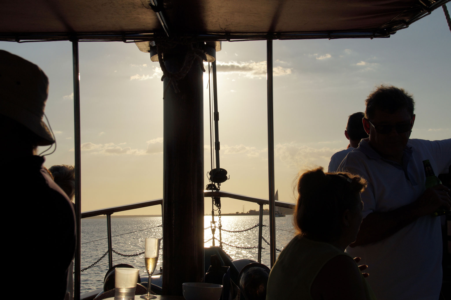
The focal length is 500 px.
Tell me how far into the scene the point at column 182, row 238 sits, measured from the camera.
about 2.0m
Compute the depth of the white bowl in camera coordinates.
about 1.6m
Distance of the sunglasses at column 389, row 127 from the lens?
about 1.9m
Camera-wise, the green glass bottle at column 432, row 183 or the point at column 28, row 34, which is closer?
the green glass bottle at column 432, row 183
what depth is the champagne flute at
about 1.7m
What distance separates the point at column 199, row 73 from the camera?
about 2.1m
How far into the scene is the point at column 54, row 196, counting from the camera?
about 1.3m
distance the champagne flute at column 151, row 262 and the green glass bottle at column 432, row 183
about 1.1m
